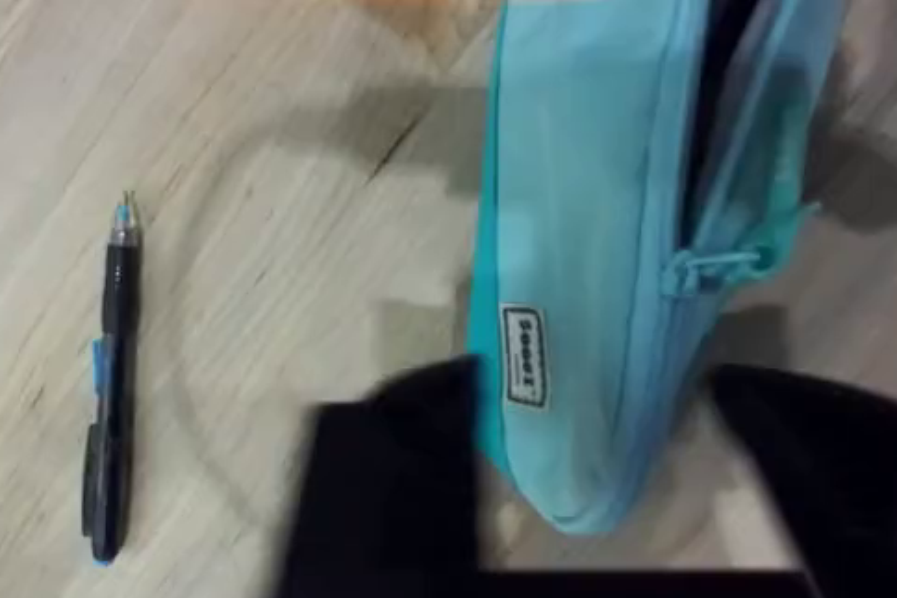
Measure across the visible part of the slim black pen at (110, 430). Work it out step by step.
Actual size ≈ 14.7 cm
Endpoints: (101, 563), (126, 194)
Size in the image = √((126 - 101)² + (563 - 194)²) = 370 px
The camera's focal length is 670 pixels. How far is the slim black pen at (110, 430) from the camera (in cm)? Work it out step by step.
Distance from the camera = focal length × actual size / size in the image = 670 × 14.7 / 370 = 26.6 cm
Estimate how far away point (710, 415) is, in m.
0.26
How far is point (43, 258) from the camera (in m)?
0.27
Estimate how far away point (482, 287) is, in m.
0.24
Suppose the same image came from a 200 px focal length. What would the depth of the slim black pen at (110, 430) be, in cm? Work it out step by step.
Distance from the camera = focal length × actual size / size in the image = 200 × 14.7 / 370 = 7.9 cm
